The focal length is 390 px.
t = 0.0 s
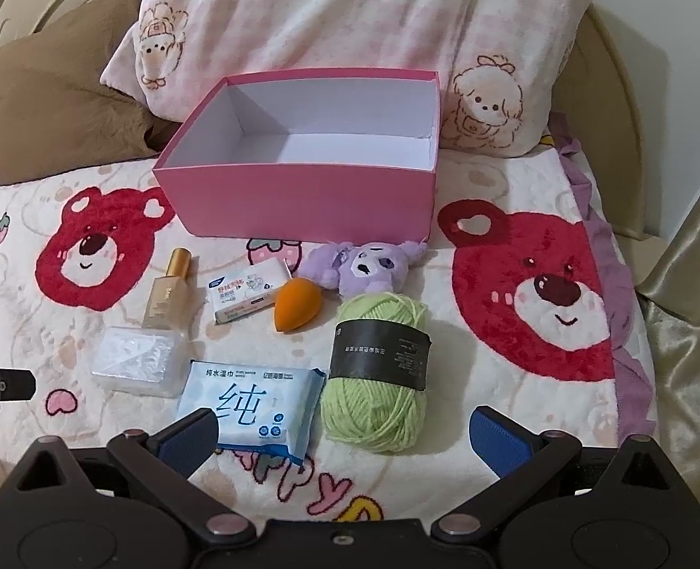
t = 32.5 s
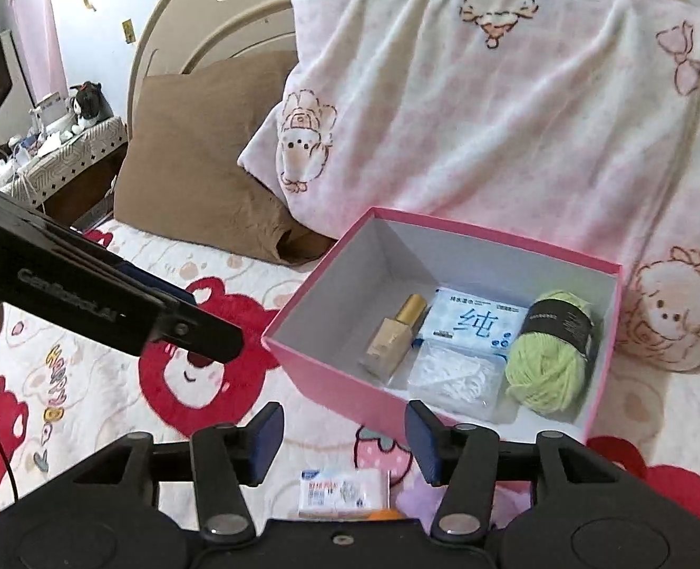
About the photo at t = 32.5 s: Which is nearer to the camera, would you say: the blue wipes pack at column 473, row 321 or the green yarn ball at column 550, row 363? green yarn ball
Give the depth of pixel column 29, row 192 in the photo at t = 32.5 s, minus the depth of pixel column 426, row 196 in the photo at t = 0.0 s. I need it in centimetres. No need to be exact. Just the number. 72
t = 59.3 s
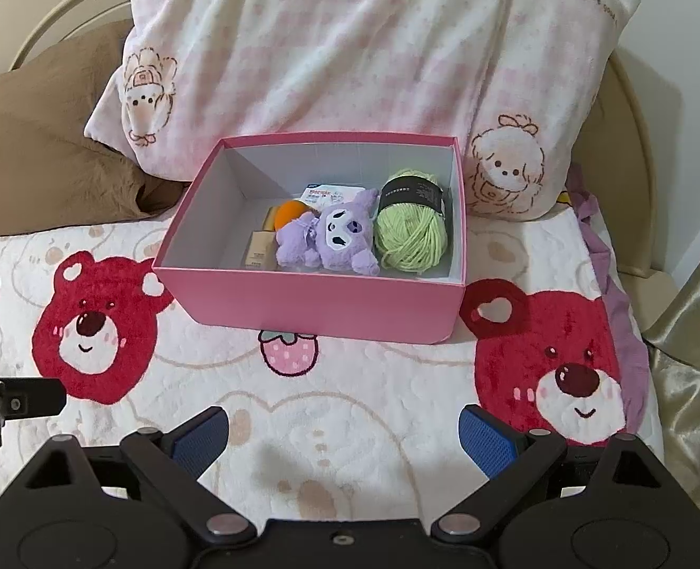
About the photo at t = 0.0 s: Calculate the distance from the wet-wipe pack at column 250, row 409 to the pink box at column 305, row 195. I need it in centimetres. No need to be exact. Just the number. 19
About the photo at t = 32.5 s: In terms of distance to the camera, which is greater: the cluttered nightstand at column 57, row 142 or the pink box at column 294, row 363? cluttered nightstand
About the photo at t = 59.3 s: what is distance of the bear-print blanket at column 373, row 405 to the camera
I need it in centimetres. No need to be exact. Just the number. 35
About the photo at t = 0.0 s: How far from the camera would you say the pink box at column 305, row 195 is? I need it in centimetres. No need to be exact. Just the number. 35
